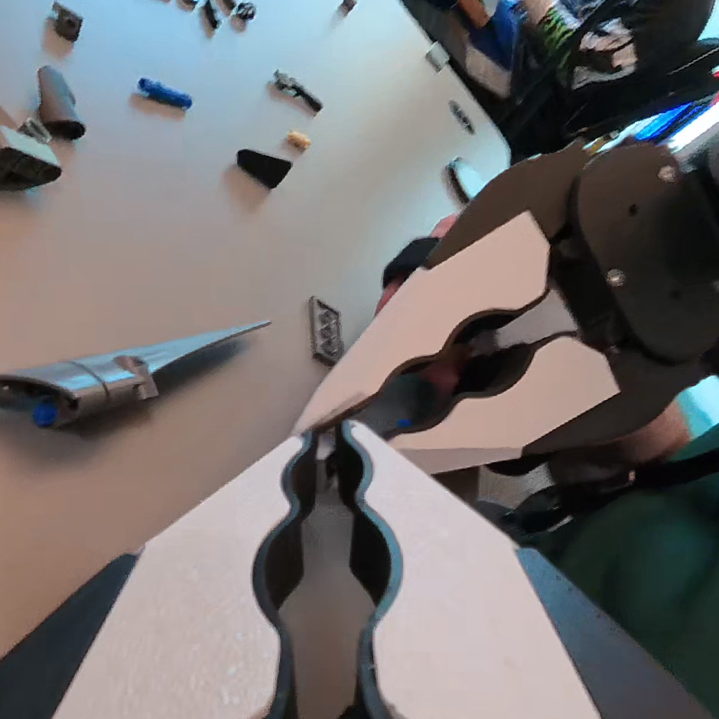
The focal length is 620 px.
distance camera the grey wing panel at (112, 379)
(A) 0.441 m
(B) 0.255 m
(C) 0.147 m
C
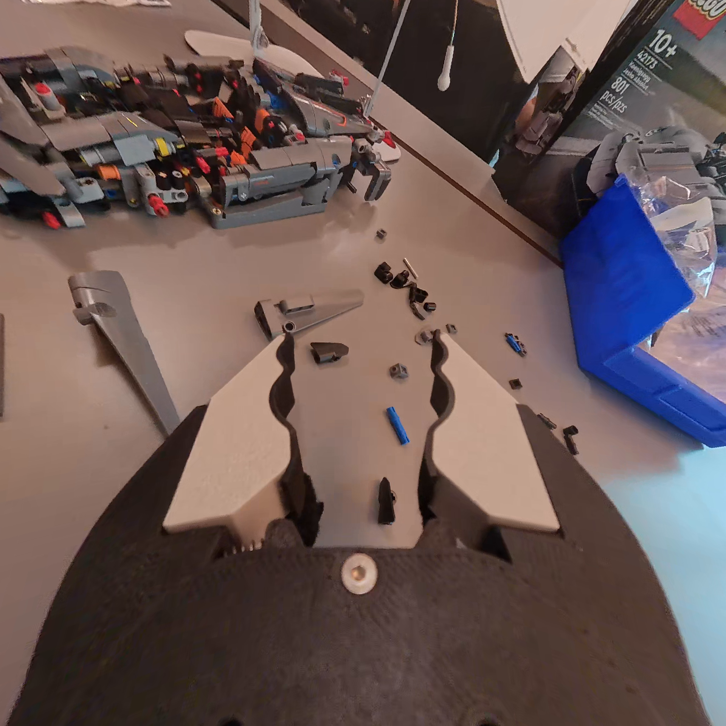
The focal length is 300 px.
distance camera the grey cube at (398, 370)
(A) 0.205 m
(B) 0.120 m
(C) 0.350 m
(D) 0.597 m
A
